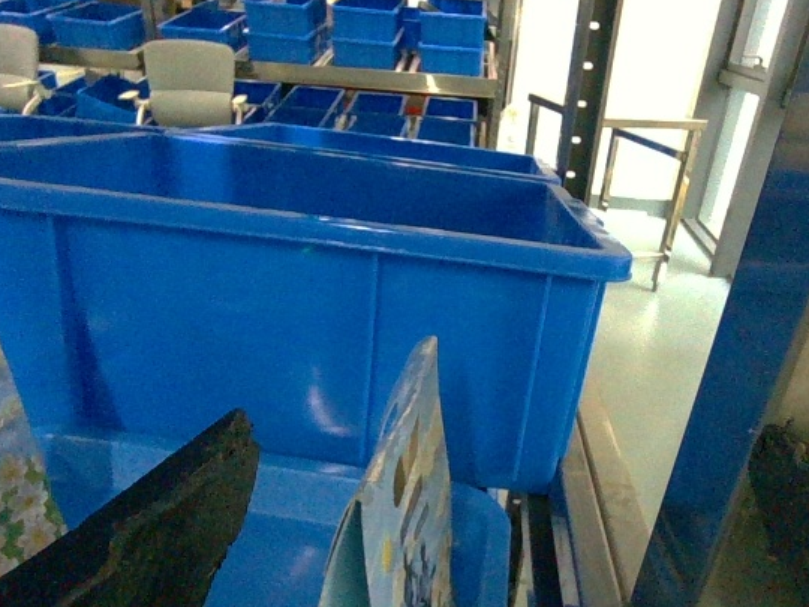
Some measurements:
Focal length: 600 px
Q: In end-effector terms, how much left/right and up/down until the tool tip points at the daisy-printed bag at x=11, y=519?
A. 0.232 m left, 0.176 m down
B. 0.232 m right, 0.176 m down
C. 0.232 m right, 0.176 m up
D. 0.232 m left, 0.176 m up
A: A
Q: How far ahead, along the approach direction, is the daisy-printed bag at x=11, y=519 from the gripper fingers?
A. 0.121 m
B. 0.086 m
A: A
